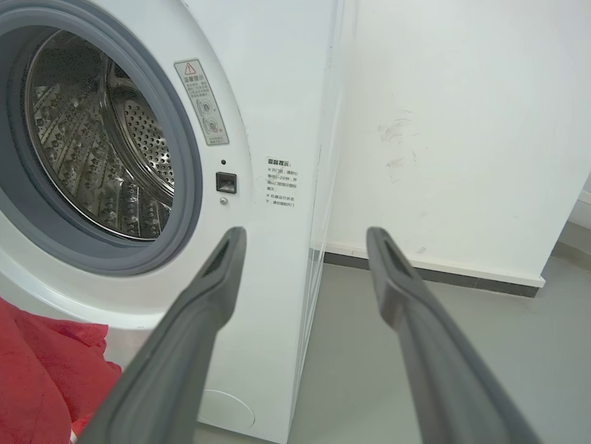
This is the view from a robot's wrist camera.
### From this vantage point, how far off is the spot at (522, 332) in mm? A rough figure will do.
816

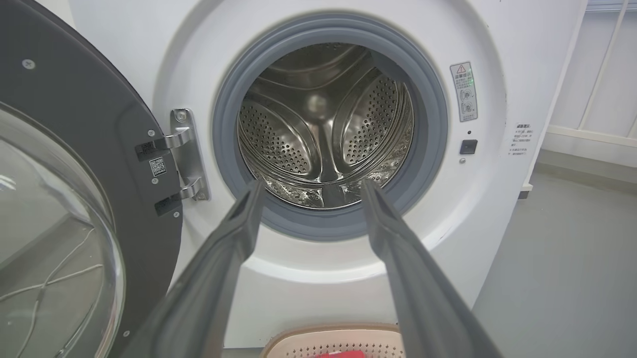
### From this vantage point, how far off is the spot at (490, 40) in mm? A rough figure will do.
292

